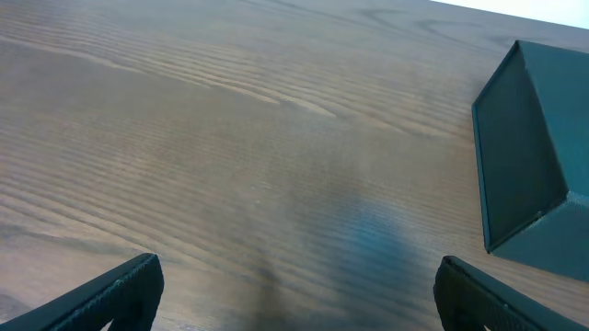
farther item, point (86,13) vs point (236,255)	point (86,13)
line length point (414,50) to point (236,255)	14.1 in
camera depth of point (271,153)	10.8 in
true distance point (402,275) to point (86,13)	19.6 in
